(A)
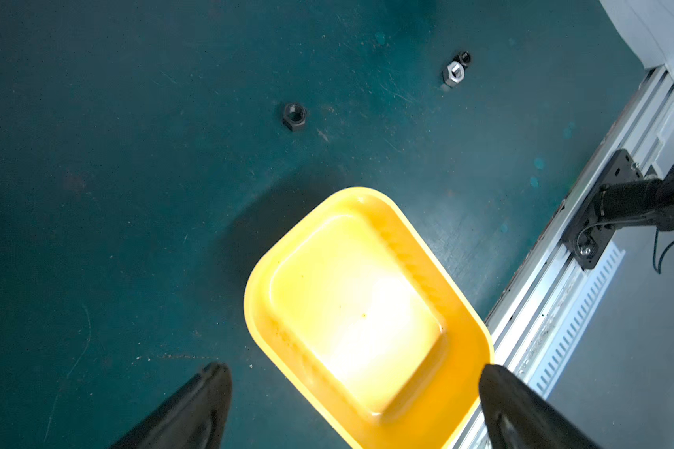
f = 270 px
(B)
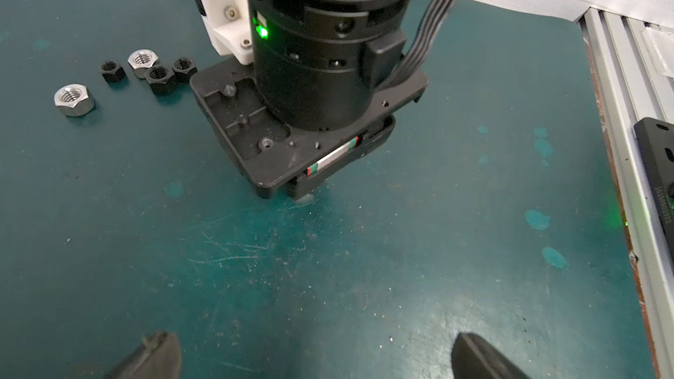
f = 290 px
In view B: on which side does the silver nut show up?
left
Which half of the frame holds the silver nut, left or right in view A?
right
